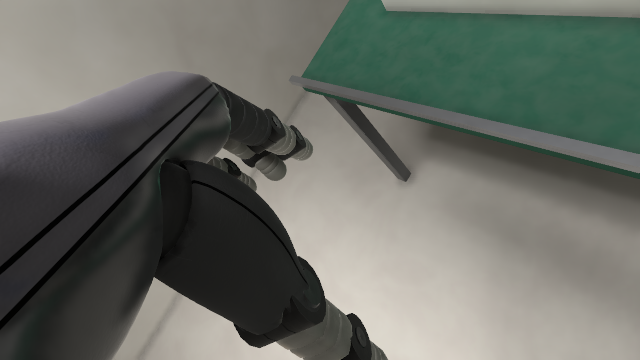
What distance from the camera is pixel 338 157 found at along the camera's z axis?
1878 millimetres

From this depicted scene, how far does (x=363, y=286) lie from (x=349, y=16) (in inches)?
41.74

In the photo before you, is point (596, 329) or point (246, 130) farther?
point (596, 329)

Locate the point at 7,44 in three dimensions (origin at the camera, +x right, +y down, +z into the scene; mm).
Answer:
(-1109, -481, 1240)

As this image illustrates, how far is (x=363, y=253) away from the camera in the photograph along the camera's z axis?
157.1cm

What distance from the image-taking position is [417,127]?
5.537 ft

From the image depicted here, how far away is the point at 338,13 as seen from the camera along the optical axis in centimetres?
221.1

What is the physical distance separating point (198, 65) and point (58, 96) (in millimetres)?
600

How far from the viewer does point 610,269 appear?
3.594ft

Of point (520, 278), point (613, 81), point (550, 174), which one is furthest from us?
point (550, 174)

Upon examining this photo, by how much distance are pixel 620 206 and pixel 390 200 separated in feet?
2.644

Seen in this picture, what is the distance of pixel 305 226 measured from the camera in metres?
1.809

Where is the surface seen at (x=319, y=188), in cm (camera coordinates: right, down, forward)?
(-0.3, 4.5, 186.2)

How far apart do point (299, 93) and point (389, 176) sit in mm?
897

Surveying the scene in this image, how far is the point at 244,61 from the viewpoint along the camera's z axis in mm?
1884

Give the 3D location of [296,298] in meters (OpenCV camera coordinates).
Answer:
(-0.006, 0.032, 0.094)

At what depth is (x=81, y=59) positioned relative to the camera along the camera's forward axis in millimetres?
1399

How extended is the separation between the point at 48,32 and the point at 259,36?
3.059 feet

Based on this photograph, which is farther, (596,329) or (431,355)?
(431,355)

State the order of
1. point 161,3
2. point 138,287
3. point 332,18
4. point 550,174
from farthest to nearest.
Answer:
1. point 332,18
2. point 161,3
3. point 550,174
4. point 138,287

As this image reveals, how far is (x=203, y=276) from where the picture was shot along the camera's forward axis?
0.077 m

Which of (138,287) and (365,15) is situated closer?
(138,287)

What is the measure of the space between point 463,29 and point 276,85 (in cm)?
141.5
